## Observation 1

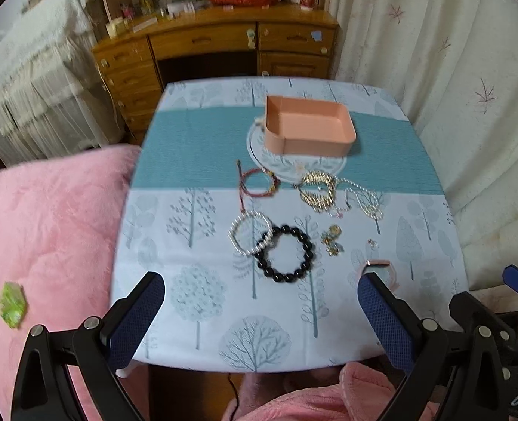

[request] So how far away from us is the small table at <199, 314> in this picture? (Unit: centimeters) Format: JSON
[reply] {"estimate_cm": 30.2}
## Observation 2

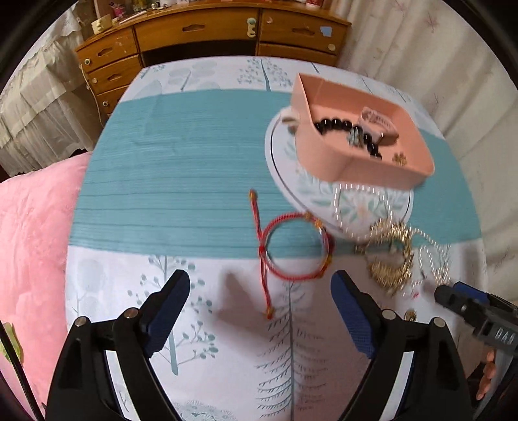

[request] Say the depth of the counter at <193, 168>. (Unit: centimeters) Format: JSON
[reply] {"estimate_cm": 18.7}
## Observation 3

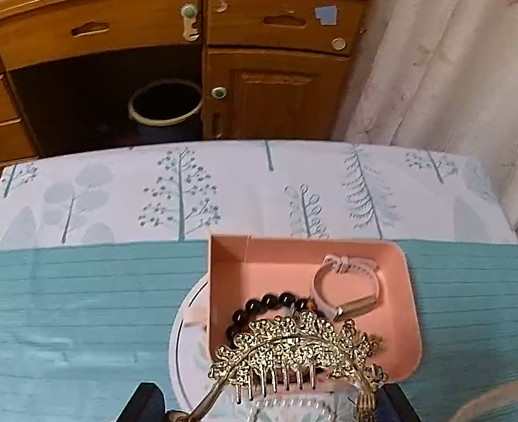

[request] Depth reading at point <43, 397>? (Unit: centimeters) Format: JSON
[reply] {"estimate_cm": 26.2}
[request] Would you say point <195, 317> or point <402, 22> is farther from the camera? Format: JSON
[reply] {"estimate": "point <402, 22>"}
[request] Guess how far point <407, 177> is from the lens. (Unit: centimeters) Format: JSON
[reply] {"estimate_cm": 44.8}
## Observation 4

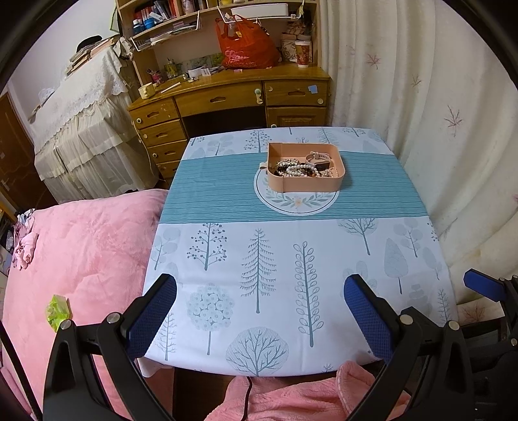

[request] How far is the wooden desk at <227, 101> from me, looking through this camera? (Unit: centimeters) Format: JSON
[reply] {"estimate_cm": 92.1}
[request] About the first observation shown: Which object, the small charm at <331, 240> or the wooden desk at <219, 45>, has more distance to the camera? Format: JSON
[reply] {"estimate": "wooden desk"}
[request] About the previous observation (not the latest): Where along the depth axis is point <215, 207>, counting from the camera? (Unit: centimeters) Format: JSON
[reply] {"estimate_cm": 39.2}
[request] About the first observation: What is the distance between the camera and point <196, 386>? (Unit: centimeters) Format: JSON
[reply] {"estimate_cm": 72.3}
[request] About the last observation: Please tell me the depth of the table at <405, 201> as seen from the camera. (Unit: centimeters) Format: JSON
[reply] {"estimate_cm": 39.5}
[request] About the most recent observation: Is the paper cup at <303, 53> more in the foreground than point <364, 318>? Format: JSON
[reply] {"estimate": false}
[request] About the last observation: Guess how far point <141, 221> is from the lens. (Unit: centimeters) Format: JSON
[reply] {"estimate_cm": 62.8}
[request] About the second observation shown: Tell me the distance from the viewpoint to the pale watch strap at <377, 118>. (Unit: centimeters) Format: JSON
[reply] {"estimate_cm": 22.9}
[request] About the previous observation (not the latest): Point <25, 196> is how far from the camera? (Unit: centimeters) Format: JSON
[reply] {"estimate_cm": 38.6}
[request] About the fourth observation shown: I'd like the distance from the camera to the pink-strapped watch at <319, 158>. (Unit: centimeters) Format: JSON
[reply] {"estimate_cm": 49.3}
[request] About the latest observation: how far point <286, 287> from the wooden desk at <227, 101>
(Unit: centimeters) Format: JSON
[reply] {"estimate_cm": 98.0}
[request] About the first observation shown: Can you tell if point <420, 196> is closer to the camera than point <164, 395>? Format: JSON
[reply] {"estimate": true}
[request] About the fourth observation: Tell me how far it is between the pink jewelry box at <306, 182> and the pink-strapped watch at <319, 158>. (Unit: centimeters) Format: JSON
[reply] {"estimate_cm": 12.7}
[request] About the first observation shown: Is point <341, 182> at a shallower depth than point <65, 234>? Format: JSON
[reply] {"estimate": true}
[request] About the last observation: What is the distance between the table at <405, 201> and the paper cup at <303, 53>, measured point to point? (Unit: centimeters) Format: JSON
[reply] {"estimate_cm": 99.0}
